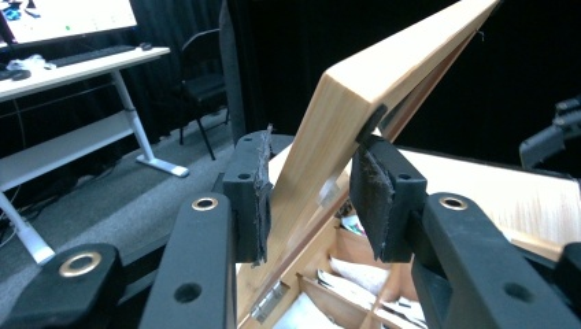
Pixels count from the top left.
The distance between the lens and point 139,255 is 69 mm.
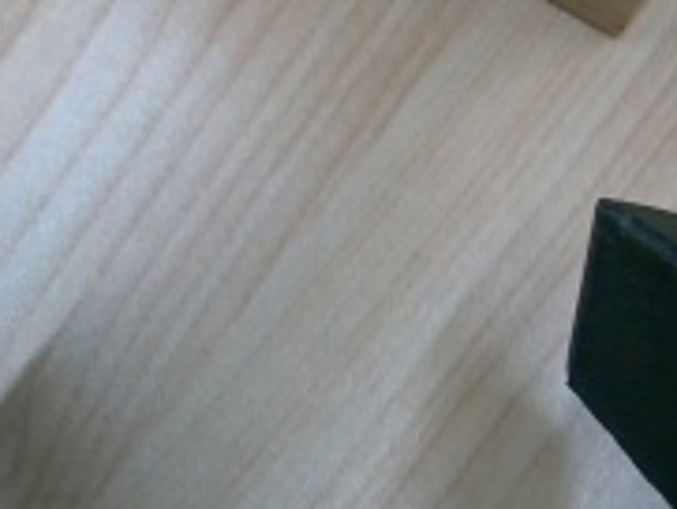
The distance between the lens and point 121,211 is 115 mm.
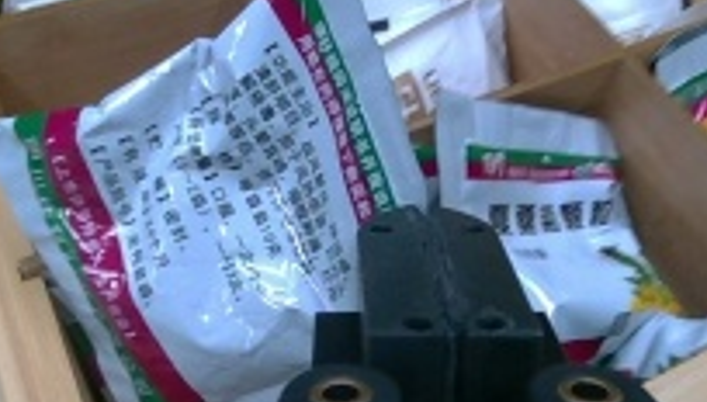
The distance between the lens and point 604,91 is 184 mm.
